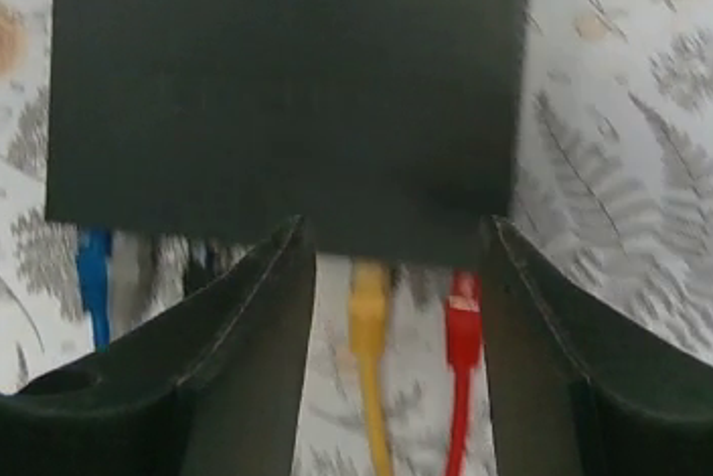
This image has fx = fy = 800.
> lateral offset of the matte black switch box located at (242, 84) from the gripper fingers, in millimetres? Just the number. Positive means right.
-50
> Quick one: depth of the matte black switch box, in millimetres? Just the number.
254
